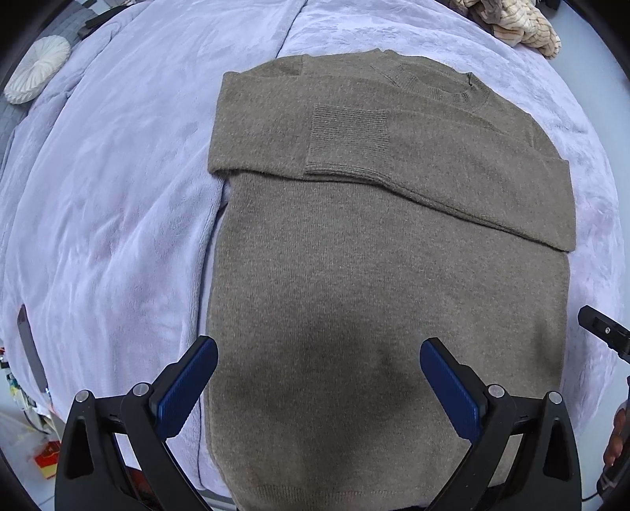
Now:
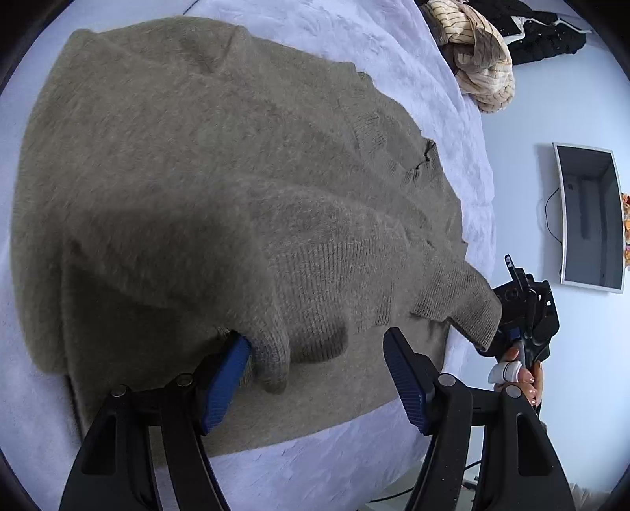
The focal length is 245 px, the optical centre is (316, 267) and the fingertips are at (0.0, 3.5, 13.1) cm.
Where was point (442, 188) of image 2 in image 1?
[503, 105]
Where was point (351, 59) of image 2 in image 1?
[377, 47]
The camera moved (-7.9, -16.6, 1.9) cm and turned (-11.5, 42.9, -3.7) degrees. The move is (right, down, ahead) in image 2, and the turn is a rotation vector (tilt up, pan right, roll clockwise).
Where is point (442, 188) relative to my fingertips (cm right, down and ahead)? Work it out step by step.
In image 1: (503, 105)
Lens distortion: too large to triangulate
Depth ≈ 26.7 cm
Right of the camera ≈ 16.0 cm
Down from the camera ≈ -9.9 cm
Offset = (right, down, depth) − fingertips = (16.0, -9.9, 26.7) − (0.0, 3.5, 13.1) = (16.0, -13.4, 13.6) cm
Between the fingers? no
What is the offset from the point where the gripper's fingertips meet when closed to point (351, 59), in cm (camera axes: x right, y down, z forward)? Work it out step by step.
In image 1: (377, 47)
Lens distortion: too large to triangulate
Depth ≈ 14.8 cm
Right of the camera ≈ 3.0 cm
Down from the camera ≈ -17.5 cm
Offset = (right, down, depth) − fingertips = (3.0, -17.5, 14.8) − (0.0, 3.5, 13.1) = (3.0, -21.0, 1.7) cm
Between the fingers? no
